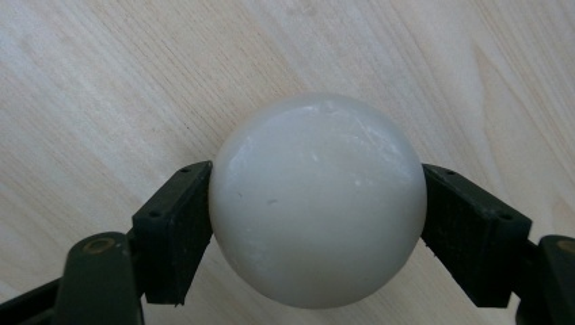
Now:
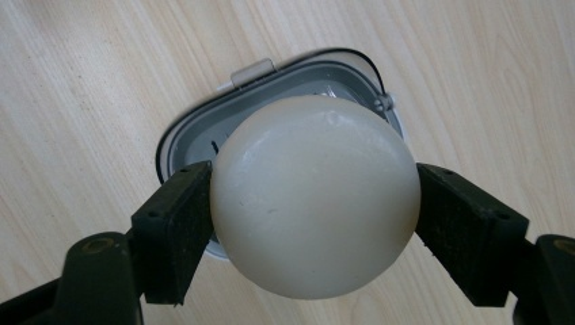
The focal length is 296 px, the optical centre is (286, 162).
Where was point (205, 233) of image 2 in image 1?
on the gripper
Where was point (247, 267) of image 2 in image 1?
moved
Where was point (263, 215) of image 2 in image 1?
moved
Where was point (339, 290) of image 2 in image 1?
moved
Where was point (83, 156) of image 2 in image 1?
out of view
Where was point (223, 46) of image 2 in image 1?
out of view
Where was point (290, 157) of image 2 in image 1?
moved
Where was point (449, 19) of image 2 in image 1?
out of view
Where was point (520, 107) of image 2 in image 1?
out of view
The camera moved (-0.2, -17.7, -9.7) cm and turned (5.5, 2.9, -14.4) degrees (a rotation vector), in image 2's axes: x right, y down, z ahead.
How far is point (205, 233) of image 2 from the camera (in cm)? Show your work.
Same point in image 1: it moves with the camera, so can't triangulate
Depth ≈ 8.4 cm
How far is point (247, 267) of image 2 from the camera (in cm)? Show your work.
Same point in image 1: it moved, so can't triangulate
Depth ≈ 8.2 cm
